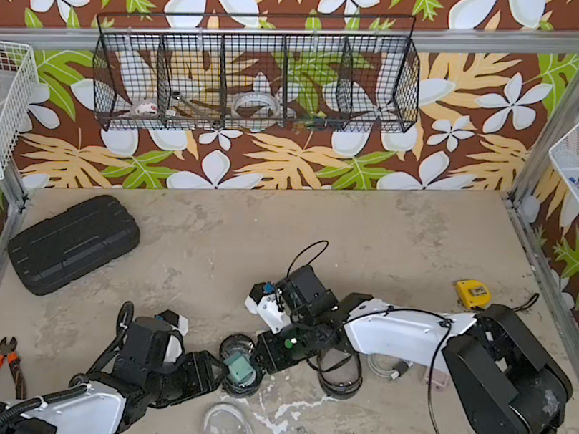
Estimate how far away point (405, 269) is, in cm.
110.9
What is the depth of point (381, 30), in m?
0.954
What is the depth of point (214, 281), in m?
1.082
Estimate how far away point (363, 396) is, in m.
0.923
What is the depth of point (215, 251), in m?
1.131
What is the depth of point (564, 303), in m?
1.108
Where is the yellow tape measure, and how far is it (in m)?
(475, 294), 1.037 m
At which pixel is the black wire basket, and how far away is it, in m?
(163, 71), 0.980 m
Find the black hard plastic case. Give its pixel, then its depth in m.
(46, 253), 1.044 m
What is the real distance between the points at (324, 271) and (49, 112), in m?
0.663
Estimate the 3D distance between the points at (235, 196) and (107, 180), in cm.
30.5
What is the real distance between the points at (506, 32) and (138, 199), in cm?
82.5
